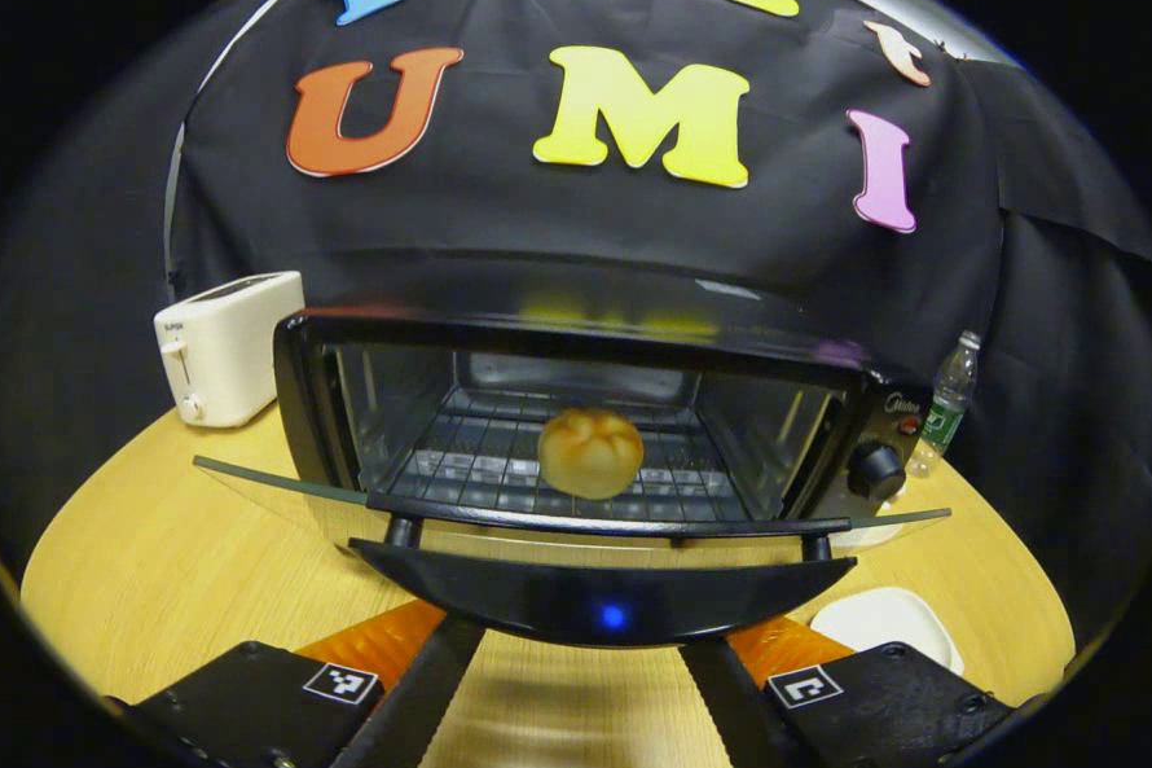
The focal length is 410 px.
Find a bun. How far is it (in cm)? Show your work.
Position in the image: (588, 438)
Edge pixels: (539, 453), (642, 453)
Apparent size = 642 - 539 = 103 px
Real size ≈ 6.3 cm
Distance = focal length · real size / apparent size = 410 · 6.3 / 103 = 25.1 cm
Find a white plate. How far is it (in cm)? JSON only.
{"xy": [882, 615], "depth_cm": 20.6}
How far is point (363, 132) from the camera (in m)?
0.415
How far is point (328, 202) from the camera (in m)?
0.460
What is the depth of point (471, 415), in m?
0.348
